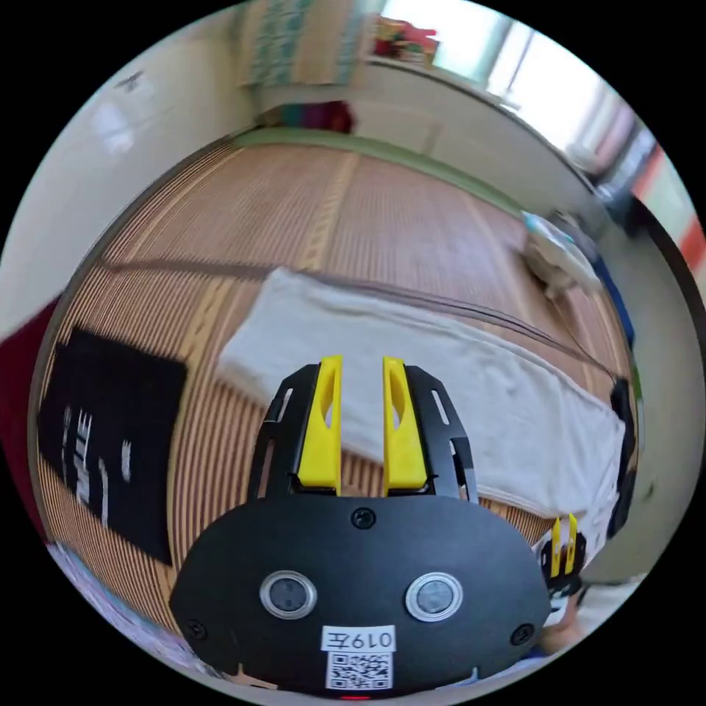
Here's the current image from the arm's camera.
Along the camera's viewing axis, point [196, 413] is 19.0 centimetres out.
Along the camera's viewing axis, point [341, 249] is 31.0 centimetres out.
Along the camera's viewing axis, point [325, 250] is 30.4 centimetres out.
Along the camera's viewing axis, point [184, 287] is 24.0 centimetres out.
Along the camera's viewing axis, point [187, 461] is 16.8 centimetres out.
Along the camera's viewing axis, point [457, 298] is 31.1 centimetres out.
